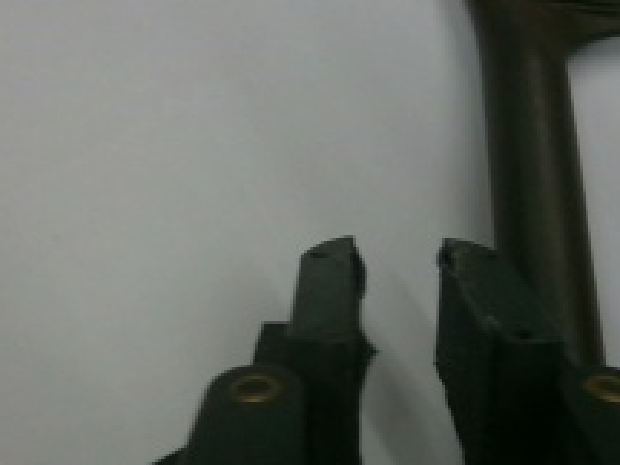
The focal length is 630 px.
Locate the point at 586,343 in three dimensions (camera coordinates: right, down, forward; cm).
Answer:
(4.3, 1.7, 9.4)

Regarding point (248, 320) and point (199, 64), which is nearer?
point (248, 320)

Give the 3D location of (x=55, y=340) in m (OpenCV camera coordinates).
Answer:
(-0.052, 0.022, 0.131)

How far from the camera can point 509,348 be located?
7.1cm

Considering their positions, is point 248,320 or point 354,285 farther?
point 248,320

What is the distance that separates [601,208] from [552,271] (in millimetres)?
43

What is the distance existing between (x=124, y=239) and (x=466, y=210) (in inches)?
2.95

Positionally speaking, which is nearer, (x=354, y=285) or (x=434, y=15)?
(x=354, y=285)

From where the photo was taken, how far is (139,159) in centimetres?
14.3

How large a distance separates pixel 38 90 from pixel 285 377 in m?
0.110

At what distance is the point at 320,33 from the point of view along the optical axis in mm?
153

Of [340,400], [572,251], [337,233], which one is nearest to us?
[340,400]

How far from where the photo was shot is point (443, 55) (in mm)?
150

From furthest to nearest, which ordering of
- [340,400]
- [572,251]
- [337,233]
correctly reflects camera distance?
[337,233] > [572,251] > [340,400]

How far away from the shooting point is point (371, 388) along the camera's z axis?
126mm

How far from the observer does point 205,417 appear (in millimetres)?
66

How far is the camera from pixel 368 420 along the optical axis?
12.4cm

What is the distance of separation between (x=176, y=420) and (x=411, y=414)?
4.7 cm

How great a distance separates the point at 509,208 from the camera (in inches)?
4.96

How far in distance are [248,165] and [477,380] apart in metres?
0.082

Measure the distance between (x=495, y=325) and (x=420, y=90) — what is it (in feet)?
0.283

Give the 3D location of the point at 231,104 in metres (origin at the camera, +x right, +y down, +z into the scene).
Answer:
(-0.018, -0.030, 0.147)

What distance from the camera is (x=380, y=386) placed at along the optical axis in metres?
0.126
